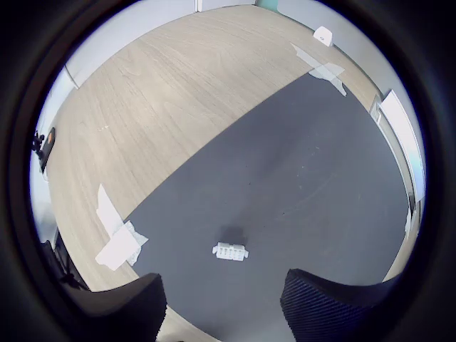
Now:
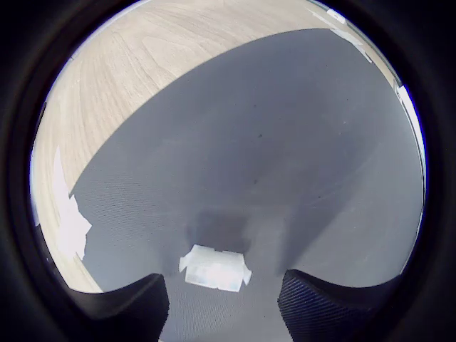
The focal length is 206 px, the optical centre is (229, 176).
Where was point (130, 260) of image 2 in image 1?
[178, 257]
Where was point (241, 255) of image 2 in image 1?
[243, 246]
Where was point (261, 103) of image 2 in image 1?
[249, 165]
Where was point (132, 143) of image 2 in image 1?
[177, 190]
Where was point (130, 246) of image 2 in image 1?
[178, 248]
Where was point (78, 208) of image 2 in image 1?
[135, 229]
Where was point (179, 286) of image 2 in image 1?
[208, 269]
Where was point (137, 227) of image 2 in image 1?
[184, 236]
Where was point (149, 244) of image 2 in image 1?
[191, 245]
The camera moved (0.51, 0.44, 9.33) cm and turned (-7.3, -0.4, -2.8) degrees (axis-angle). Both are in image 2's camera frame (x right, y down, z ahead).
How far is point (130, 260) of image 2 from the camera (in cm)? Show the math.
Match in image 1: (178, 257)
Lens distortion: too large to triangulate
Depth by eye ≈ 9.0 cm
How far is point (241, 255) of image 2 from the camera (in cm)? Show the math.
Match in image 1: (243, 246)
Lens distortion: too large to triangulate
Depth by eye ≈ 9.0 cm
